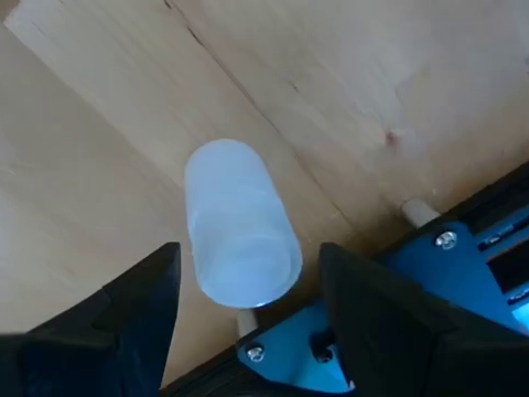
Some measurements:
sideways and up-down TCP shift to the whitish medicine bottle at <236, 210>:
5 mm left and 14 mm up
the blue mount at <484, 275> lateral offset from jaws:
114 mm right
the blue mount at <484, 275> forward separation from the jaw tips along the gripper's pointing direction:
48 mm
